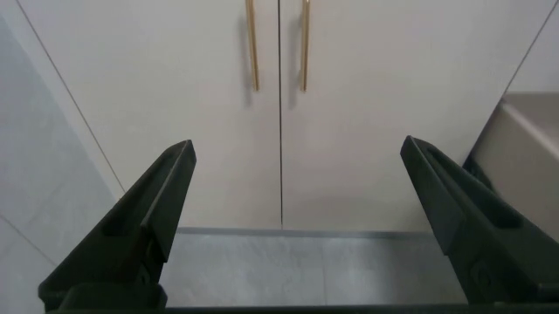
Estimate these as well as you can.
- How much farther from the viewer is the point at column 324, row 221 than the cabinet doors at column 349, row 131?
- Approximately 203 mm
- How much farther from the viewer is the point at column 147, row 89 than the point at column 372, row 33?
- Approximately 67 mm
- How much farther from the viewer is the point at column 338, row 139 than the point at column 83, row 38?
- Approximately 136 mm
